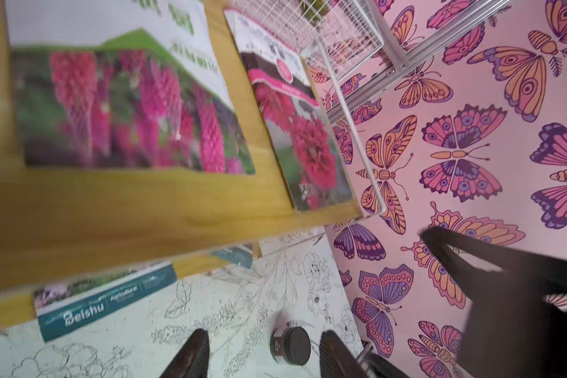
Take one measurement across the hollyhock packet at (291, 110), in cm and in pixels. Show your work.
Real span: about 17.5 cm
Endpoints: (261, 26), (326, 206)
Span in pixels = sqrt((326 - 261)^2 + (206 - 26)^2) = 191 px
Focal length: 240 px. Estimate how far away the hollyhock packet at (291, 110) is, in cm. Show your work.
Distance from the camera = focal length * real span / span in pixels = 240 * 17.5 / 191 = 22.0 cm
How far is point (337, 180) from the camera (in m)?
0.24
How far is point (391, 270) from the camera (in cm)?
72.8
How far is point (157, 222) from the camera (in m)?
0.10
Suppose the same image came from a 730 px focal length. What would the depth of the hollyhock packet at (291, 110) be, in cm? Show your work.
Distance from the camera = focal length * real span / span in pixels = 730 * 17.5 / 191 = 66.9 cm
